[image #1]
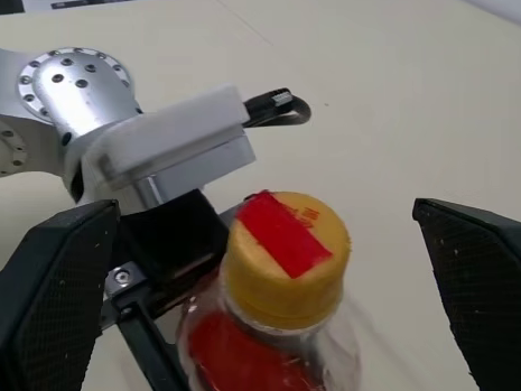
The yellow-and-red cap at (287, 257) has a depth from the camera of 0.101 m.
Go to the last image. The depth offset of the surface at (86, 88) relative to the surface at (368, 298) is -0.088 m.
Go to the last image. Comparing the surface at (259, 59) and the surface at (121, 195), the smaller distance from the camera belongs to the surface at (121, 195).
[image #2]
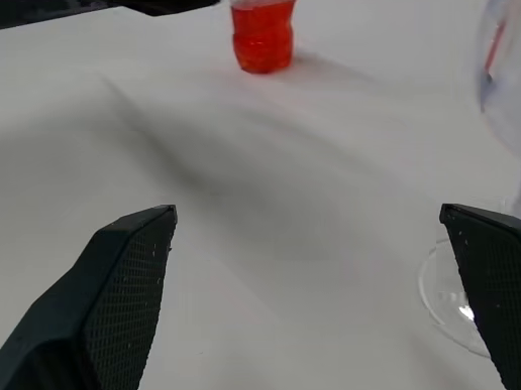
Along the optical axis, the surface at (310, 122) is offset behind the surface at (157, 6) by 0.178 m.
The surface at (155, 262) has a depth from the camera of 0.087 m.
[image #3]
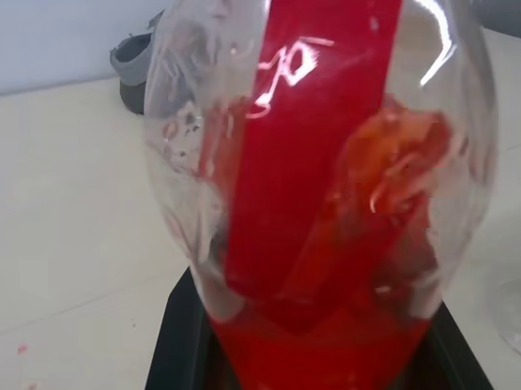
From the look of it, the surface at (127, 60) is 0.458 m from the camera.
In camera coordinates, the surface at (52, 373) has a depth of 0.218 m.
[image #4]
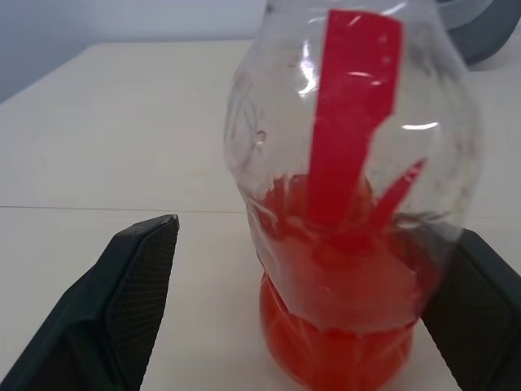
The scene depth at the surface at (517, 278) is 0.064 m.
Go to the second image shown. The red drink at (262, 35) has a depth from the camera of 0.377 m.
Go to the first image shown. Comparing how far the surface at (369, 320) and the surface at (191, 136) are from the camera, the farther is the surface at (369, 320).
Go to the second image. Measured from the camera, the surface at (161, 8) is 0.152 m away.
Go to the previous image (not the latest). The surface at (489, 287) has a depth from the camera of 0.261 m.
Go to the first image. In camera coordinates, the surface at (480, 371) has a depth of 0.083 m.
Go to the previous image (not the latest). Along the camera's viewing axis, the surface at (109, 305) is 0.252 m out.
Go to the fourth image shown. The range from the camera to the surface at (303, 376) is 0.110 m.
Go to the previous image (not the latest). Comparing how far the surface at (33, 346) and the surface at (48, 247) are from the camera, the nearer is the surface at (33, 346).
